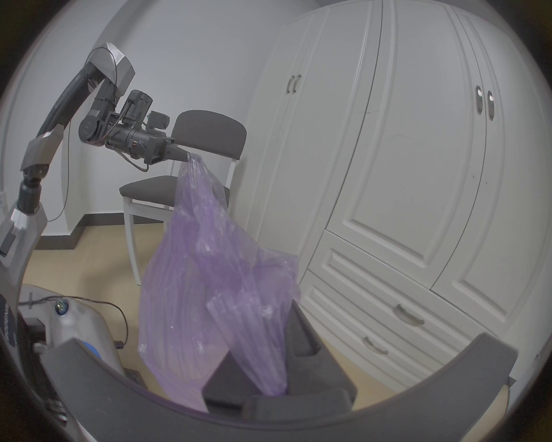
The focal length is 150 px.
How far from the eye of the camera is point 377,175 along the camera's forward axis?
0.392 metres

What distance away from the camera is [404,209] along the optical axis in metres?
0.343

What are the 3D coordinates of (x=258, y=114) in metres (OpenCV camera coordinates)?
(-0.105, -0.650, 0.786)

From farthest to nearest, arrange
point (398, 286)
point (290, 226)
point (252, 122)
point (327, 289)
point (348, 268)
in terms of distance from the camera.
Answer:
point (252, 122) → point (290, 226) → point (327, 289) → point (348, 268) → point (398, 286)

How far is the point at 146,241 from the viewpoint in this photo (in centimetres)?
74.9

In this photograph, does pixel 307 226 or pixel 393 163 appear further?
pixel 307 226

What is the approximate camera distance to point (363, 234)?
0.433 m

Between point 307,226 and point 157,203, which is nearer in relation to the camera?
point 157,203

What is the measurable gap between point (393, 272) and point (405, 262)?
0.159 ft

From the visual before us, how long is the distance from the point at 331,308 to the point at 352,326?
109 millimetres

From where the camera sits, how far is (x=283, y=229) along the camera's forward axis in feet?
2.244

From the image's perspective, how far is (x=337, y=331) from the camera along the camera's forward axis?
49.0 cm

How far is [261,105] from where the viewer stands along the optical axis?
0.764 meters

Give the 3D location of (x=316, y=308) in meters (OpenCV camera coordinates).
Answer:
(0.171, 0.367, 0.567)

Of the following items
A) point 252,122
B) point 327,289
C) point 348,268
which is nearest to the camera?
point 348,268

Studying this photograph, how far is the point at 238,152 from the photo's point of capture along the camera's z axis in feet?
2.353

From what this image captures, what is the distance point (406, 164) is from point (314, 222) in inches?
14.41

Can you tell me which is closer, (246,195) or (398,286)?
(398,286)

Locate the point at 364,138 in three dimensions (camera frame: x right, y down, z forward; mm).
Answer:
(292, -270, 405)

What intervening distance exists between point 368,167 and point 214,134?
70.5 cm

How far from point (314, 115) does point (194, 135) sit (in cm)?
58.0

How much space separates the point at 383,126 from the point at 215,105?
107.1 cm

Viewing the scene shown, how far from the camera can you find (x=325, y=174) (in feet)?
1.713
